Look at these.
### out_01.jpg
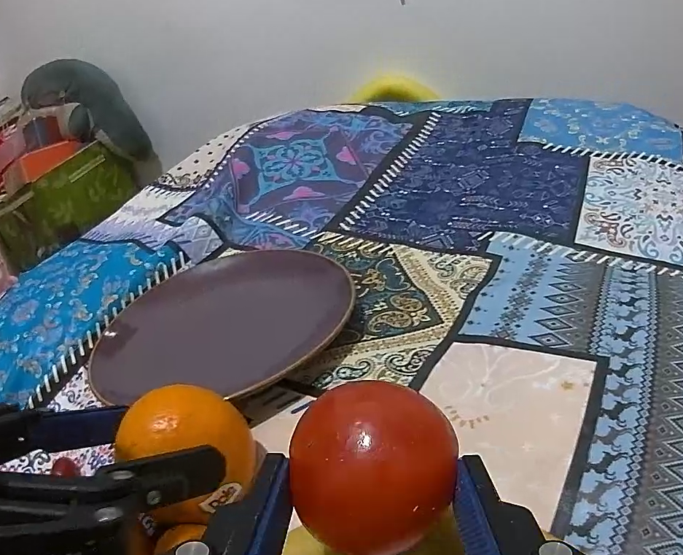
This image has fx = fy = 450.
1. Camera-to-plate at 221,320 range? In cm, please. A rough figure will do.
33cm
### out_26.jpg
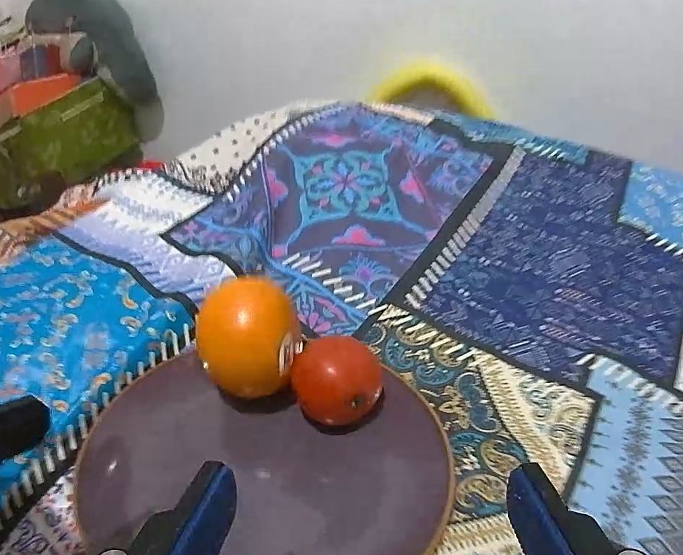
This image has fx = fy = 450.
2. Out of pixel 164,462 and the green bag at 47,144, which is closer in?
Pixel 164,462
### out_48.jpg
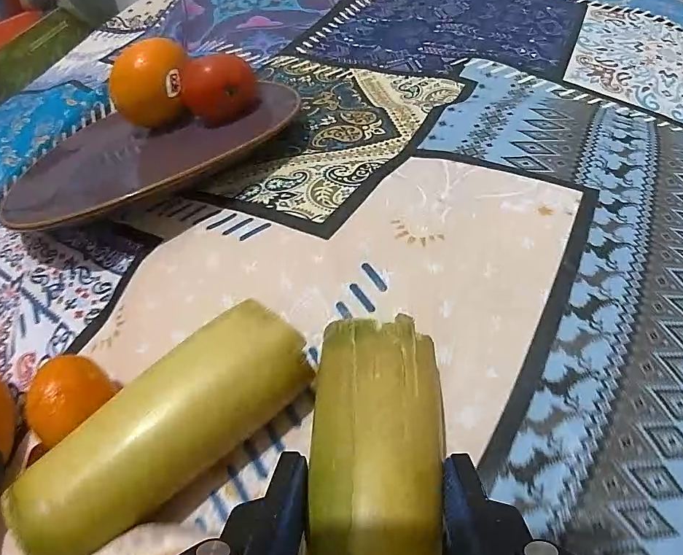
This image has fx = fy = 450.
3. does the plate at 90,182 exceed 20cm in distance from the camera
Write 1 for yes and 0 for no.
1
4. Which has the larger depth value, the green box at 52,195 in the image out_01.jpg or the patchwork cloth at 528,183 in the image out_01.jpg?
The green box
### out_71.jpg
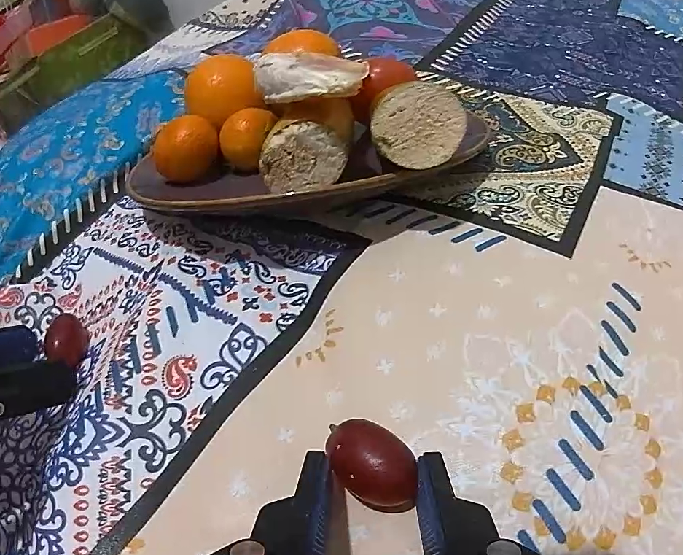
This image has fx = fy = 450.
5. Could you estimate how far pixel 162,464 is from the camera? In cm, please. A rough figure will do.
13cm
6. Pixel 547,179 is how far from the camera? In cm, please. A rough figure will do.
21cm
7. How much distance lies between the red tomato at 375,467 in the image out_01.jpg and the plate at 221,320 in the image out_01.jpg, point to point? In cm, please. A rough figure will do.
25cm
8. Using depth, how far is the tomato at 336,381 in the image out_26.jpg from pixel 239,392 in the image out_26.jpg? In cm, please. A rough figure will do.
5cm
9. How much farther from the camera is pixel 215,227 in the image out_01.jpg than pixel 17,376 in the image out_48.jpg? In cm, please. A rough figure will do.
26cm
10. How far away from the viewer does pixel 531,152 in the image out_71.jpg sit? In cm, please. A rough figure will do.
23cm
